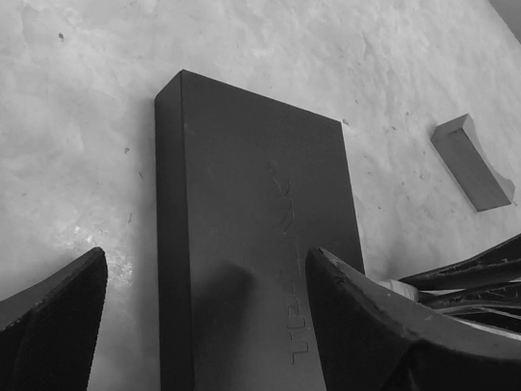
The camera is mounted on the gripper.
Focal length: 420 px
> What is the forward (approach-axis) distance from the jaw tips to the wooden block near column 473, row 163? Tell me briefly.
Roughly 0.150 m.
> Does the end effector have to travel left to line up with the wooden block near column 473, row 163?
No.
